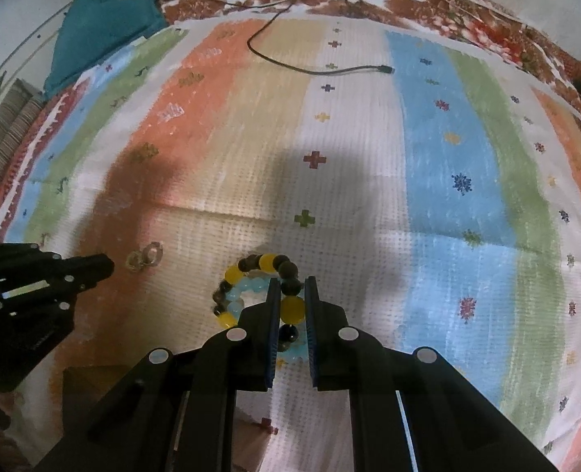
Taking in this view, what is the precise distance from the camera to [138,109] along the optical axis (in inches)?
10.66

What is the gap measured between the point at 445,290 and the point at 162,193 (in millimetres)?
260

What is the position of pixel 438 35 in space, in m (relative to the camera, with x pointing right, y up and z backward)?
(0.293, 0.394, -0.313)

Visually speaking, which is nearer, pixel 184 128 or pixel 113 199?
pixel 113 199

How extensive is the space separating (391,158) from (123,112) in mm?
358

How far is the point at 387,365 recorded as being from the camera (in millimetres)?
61

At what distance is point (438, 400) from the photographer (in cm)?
4.7

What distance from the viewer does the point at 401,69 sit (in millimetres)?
263

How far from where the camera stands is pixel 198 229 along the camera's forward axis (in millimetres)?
201

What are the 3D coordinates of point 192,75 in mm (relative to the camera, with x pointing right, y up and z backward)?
(-141, 226, -285)

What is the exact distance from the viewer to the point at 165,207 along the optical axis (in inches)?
8.31

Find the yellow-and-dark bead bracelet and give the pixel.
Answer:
[256,282]

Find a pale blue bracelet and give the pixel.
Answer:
(242, 297)

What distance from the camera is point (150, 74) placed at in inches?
12.02

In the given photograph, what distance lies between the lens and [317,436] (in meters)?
0.136

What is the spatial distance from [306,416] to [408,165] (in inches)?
8.75

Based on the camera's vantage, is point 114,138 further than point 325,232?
Yes

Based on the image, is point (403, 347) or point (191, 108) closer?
point (403, 347)

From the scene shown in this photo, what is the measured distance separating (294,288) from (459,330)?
141mm
